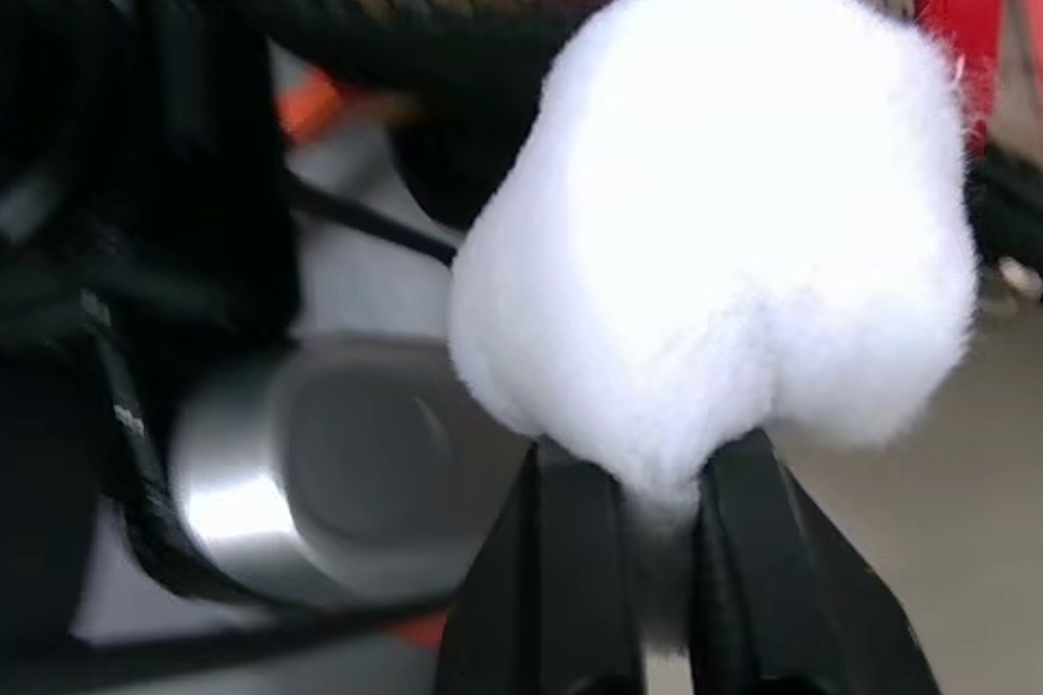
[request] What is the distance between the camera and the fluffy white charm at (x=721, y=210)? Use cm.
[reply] I'd estimate 7.6cm.
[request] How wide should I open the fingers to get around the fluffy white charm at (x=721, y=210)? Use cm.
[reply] It's about 4.8cm across.
